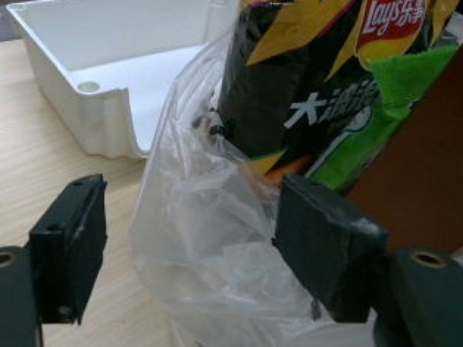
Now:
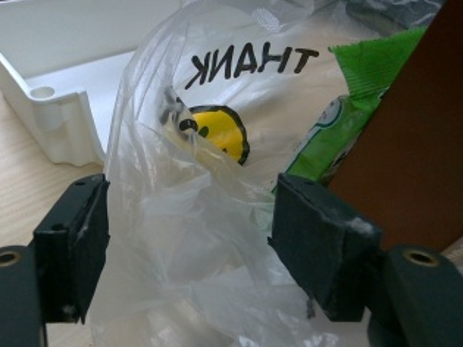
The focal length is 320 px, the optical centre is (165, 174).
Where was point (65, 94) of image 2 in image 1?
[109, 90]
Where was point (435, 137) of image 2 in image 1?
[460, 145]
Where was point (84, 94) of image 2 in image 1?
[125, 91]
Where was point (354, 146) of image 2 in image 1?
[382, 150]
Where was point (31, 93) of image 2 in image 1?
[78, 87]
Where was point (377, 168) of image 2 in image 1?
[402, 171]
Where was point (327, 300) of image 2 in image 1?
on the gripper
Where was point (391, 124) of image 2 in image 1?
[419, 132]
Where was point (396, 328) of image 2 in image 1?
on the gripper
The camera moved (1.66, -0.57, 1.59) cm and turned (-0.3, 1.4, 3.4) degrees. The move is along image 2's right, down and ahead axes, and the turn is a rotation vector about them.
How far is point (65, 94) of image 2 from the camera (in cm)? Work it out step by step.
Same point in image 1: (109, 90)
Lens distortion: small
With the camera's turn undone = (109, 90) rotated by (0.3, -1.4, -3.4) degrees = (96, 92)
Disparity in x = 96 - 65 = 31 px
Pixels from centre = 96 - 165 = -69 px
Depth = (focal length × move right - pixels from centre × move ahead) / disparity = (320 × 1.66 - (-69) × 1.59) / 31 = (531.2 - (-109.71)) / 31 = 640.91 / 31 = 20.7 cm
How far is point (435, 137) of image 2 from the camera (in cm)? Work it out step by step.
Same point in image 1: (460, 145)
Lens distortion: small
With the camera's turn undone = (460, 145) rotated by (0.3, -1.4, -3.4) degrees = (444, 127)
Disparity in y = 127 - 137 = -10 px
Pixels from centre = 127 - 174 = -47 px
Depth = (focal length × move down - pixels from centre × move ahead) / disparity = (320 × (-0.57) - (-47) × 1.59) / (-10) = (-182.4 - (-74.73)) / (-10) = -107.67 / (-10) = 10.8 cm
